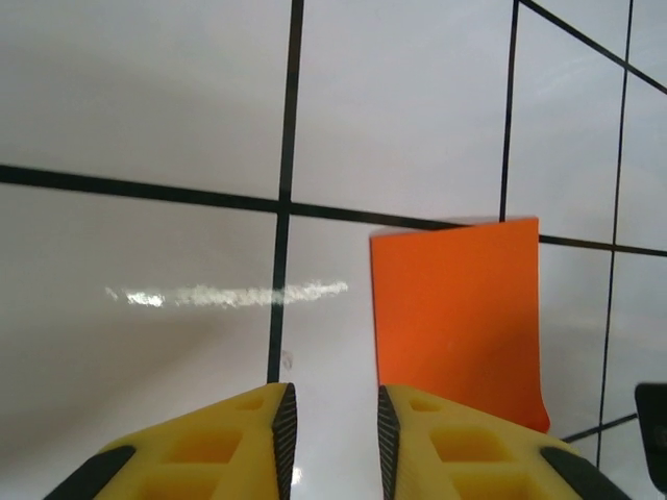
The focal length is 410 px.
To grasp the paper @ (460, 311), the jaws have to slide right.
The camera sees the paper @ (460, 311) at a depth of sixteen centimetres.
